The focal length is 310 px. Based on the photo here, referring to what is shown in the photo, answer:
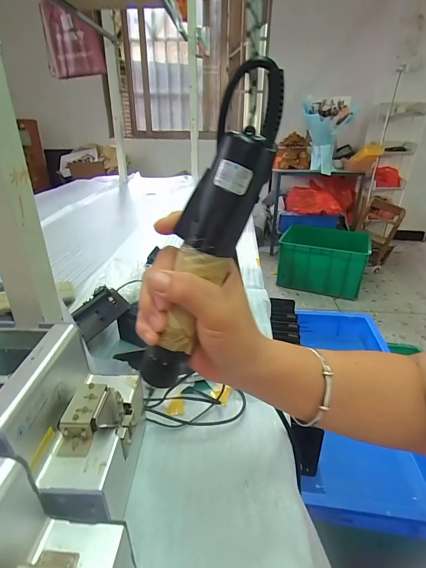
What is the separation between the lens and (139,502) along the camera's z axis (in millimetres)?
294

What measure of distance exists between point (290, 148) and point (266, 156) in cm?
256.6

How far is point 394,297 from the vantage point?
2105 mm

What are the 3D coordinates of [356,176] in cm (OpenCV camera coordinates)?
(114.1, -85.7, 249.1)

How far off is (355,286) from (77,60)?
7.495 feet

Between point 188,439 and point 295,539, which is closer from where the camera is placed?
point 295,539

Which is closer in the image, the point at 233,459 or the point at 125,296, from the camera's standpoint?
the point at 233,459

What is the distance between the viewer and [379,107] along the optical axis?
228.7 centimetres

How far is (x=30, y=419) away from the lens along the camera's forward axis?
23.4 cm

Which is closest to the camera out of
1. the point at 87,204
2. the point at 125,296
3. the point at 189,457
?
the point at 189,457

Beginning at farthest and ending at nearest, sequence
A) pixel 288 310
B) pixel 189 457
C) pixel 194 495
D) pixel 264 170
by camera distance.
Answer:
1. pixel 288 310
2. pixel 189 457
3. pixel 194 495
4. pixel 264 170

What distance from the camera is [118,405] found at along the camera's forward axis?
0.297 metres

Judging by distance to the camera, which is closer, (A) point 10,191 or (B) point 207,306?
(B) point 207,306

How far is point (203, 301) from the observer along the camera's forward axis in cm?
20.9

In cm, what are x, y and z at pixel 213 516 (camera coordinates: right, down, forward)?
(0.1, 21.4, 28.9)

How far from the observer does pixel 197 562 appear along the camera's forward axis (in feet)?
0.846

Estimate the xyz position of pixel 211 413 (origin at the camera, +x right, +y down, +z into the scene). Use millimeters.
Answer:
(-2, 160, 386)

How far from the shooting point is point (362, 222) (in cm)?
246.8

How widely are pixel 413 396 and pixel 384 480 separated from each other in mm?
328

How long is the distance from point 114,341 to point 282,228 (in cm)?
242.0

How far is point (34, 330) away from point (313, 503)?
17.24 inches

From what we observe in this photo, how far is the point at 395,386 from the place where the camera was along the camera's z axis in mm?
292

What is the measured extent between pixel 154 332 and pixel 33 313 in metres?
0.230
